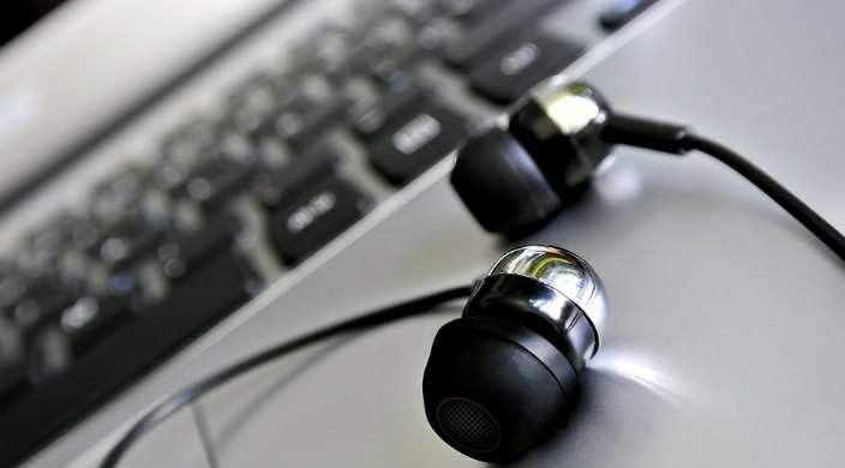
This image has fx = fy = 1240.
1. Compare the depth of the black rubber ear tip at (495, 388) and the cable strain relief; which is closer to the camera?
the black rubber ear tip
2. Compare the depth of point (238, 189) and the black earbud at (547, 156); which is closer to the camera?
the black earbud at (547, 156)
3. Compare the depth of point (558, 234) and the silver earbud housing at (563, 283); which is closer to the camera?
the silver earbud housing at (563, 283)
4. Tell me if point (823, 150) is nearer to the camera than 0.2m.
yes
